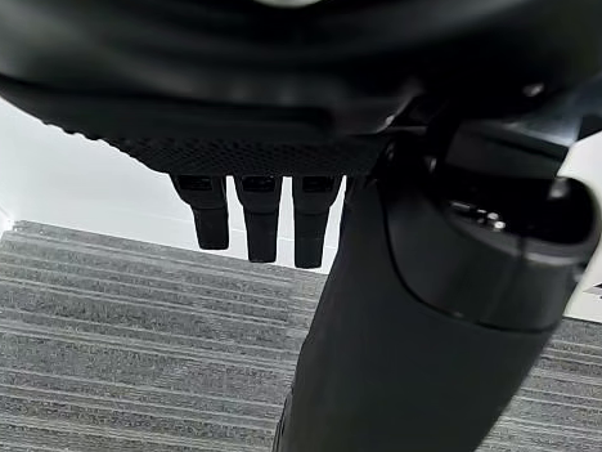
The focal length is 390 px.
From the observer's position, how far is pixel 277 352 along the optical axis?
0.528m

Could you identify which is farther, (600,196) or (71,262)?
(71,262)

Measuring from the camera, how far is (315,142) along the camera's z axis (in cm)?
6.5

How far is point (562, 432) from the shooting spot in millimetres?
540

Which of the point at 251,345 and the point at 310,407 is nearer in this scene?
the point at 310,407

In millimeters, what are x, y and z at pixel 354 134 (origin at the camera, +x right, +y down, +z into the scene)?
(8, -15, 64)

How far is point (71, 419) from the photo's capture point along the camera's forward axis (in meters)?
0.458

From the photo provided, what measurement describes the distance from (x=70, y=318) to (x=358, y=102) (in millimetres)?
570

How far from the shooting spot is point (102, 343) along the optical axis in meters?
0.501

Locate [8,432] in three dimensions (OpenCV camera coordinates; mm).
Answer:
(-350, 245, 441)

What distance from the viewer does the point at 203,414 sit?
1.580 ft

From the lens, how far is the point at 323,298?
68 mm

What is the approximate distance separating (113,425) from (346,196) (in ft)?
1.701

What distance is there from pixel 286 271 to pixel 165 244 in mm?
183

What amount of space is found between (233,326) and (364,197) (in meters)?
0.507

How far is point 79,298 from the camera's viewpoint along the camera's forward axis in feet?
1.713

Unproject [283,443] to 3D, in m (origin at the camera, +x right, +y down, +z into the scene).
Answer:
(-0.004, 0.045, 0.078)

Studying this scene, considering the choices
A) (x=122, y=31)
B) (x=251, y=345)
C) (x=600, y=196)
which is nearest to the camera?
(x=122, y=31)

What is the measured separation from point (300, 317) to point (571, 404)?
0.414m

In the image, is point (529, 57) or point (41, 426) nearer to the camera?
point (529, 57)

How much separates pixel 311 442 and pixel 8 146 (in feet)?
1.548

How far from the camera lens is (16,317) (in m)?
0.499

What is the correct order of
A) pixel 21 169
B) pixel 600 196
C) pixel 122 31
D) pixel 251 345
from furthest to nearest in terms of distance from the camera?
pixel 251 345
pixel 21 169
pixel 600 196
pixel 122 31
